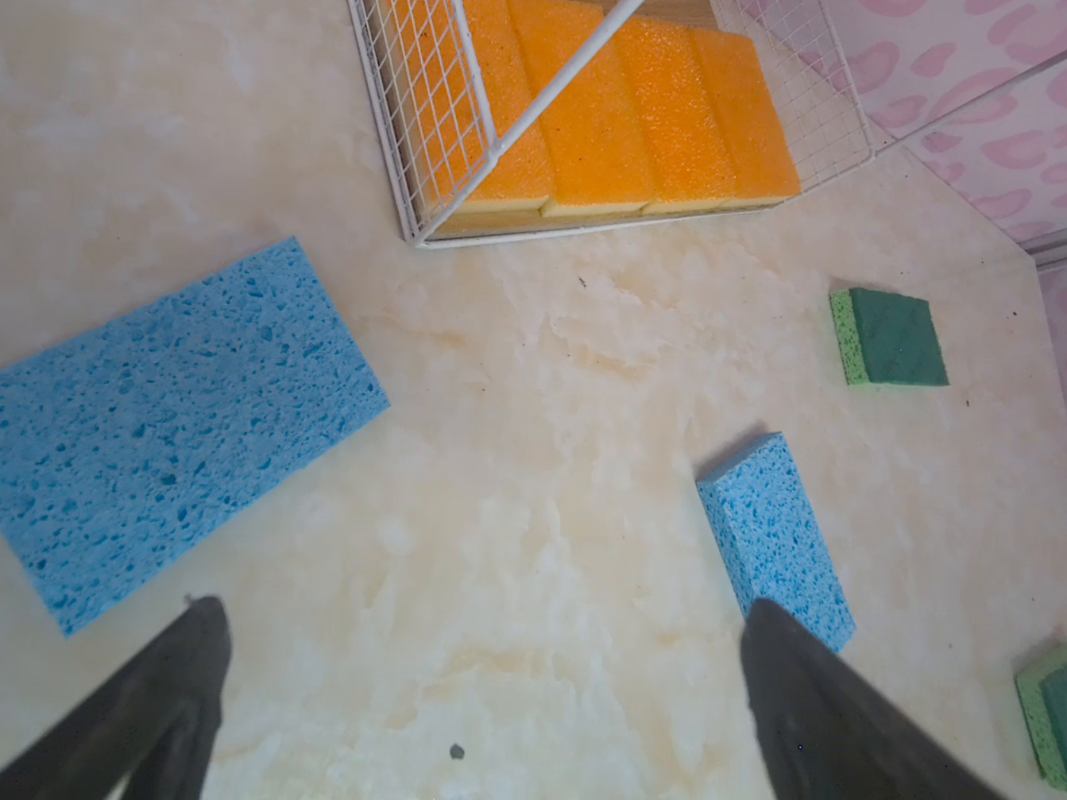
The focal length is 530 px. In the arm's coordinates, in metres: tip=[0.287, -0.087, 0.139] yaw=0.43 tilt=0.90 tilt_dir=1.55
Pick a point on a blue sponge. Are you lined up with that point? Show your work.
Blue sponge: pixel (116, 445)
Spot straight below the gripper: (309, 567)
Gap right in the image ≈ -0.068 m
Gap up in the image ≈ 0.039 m
Image right, in the arm's axes = (cos(yaw), sin(yaw)) = (cos(0.43), sin(0.43)) = (0.909, 0.417)
Image up, in the arm's axes = (-sin(yaw), cos(yaw)) = (-0.417, 0.909)
Move = gap right × image right + gap up × image up = -0.068 × (0.909, 0.417) + 0.039 × (-0.417, 0.909) = (-0.078, 0.007) m
Target = tip + move = (0.287, -0.087) + (-0.078, 0.007) = (0.209, -0.080) m
Distance to move = √((-0.078)² + 0.007²) = 0.078 m
Lined up (within 0.02 m)? 0.078 ≥ 0.02, so no
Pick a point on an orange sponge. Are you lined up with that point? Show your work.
Orange sponge: pixel (767, 179)
Spot straight below the gripper: (309, 567)
Gap right in the image ≈ 0.274 m
Gap up in the image ≈ 0.215 m
Image right, in the arm's axes = (cos(yaw), sin(yaw)) = (cos(0.43), sin(0.43)) = (0.909, 0.417)
Image up, in the arm's axes = (-sin(yaw), cos(yaw)) = (-0.417, 0.909)
Move = gap right × image right + gap up × image up = 0.274 × (0.909, 0.417) + 0.215 × (-0.417, 0.909) = (0.159, 0.310) m
Target = tip + move = (0.287, -0.087) + (0.159, 0.310) = (0.446, 0.223) m
Distance to move = √(0.159² + 0.310²) = 0.348 m
Lined up (within 0.02 m)? 0.348 ≥ 0.02, so no
